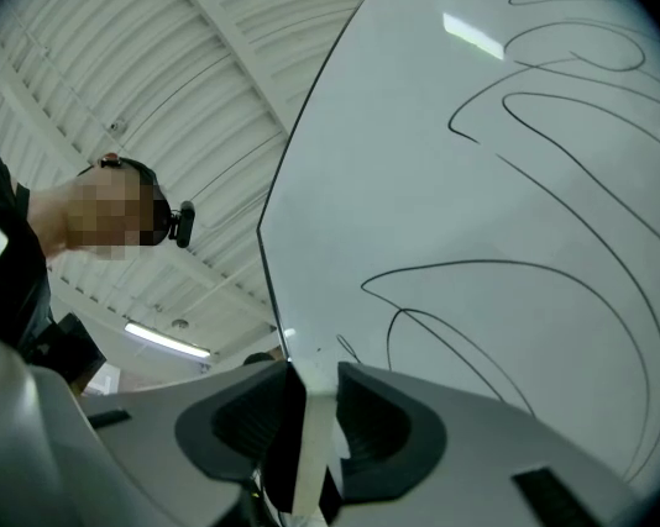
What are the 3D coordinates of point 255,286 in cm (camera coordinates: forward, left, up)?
(235.2, 99.8, -31.5)

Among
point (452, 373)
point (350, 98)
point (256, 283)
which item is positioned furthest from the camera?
point (256, 283)

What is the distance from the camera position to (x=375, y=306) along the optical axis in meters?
0.155

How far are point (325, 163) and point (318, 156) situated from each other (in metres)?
0.038

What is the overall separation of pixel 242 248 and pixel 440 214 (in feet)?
6.797

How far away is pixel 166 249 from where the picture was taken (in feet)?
4.418

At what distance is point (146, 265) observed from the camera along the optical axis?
57.90 inches

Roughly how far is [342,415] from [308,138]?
0.409m

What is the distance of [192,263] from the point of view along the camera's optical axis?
1.612 meters

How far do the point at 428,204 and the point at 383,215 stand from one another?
4.1cm

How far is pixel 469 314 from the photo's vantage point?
96mm

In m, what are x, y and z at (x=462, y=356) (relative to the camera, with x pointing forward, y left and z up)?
(0.094, -0.081, -0.055)

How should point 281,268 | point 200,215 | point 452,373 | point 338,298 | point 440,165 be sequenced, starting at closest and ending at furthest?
point 452,373 → point 440,165 → point 338,298 → point 281,268 → point 200,215

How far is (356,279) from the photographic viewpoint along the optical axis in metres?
0.177

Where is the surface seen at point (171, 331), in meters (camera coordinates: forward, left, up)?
(2.158, 2.402, -1.044)

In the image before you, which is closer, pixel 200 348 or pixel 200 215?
pixel 200 215

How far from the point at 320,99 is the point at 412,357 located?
448 mm

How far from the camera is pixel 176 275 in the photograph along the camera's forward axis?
171.4cm

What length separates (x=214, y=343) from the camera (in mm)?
2759

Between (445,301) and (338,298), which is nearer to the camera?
(445,301)

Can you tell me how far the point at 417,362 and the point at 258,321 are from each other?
3135mm

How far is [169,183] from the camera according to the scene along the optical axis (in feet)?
3.890
